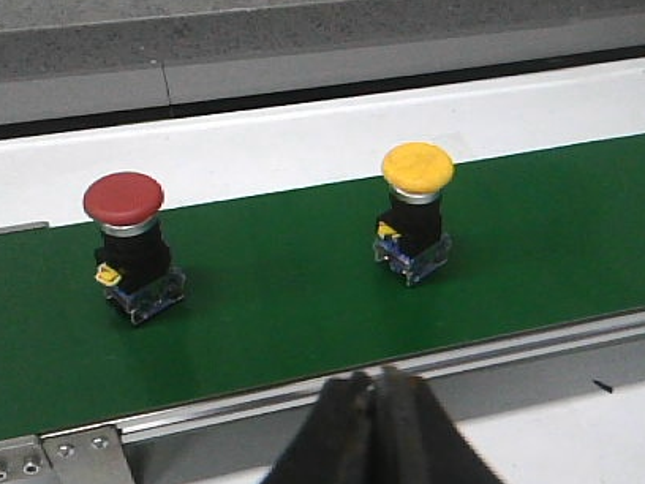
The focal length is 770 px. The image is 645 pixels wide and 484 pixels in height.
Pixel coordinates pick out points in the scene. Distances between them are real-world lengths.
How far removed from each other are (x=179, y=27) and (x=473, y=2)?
0.796 ft

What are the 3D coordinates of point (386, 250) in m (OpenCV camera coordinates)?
(0.036, 0.005, 0.430)

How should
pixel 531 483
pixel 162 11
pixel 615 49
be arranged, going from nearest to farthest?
pixel 531 483, pixel 162 11, pixel 615 49

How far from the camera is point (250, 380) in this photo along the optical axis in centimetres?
39.4

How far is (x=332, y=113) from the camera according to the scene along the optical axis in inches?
26.87

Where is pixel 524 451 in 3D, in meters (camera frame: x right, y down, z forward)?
(0.115, 0.119, 0.435)

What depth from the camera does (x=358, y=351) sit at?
1.323 ft

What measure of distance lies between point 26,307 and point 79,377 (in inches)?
2.44

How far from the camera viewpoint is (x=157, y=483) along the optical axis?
431 mm

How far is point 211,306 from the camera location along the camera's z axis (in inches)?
16.96

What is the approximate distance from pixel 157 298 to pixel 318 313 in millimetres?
87

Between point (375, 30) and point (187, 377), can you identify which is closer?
point (187, 377)

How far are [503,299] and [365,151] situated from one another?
0.252 m

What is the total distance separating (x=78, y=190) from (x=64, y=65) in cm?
10.1

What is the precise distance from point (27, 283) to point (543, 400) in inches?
12.04

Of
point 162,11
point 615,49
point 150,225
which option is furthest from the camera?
point 615,49

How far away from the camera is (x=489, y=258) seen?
44.9 centimetres

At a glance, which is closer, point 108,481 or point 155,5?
point 108,481

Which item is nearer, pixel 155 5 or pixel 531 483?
pixel 531 483

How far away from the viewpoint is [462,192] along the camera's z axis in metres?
0.494

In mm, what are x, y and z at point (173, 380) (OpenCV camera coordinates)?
(-75, 69, 395)

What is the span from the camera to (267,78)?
2.227 ft

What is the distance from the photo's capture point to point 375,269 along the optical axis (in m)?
0.446
